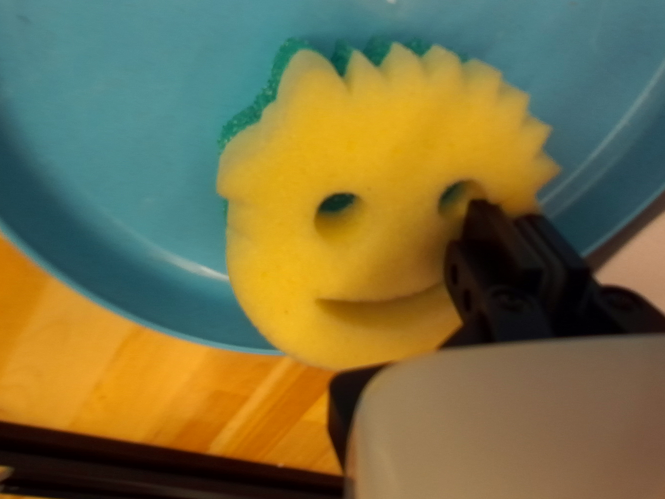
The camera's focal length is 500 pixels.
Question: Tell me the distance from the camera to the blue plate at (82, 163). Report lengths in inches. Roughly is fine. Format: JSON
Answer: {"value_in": 6}

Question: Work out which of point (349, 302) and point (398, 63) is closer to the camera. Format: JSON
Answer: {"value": "point (398, 63)"}

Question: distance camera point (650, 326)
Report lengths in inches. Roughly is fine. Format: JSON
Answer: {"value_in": 4}

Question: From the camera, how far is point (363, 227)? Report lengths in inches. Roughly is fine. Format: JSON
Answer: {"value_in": 6}

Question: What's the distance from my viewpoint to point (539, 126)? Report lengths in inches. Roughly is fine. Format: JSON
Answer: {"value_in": 6}

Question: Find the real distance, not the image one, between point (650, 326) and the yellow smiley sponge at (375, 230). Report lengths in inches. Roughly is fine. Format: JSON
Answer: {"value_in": 3}

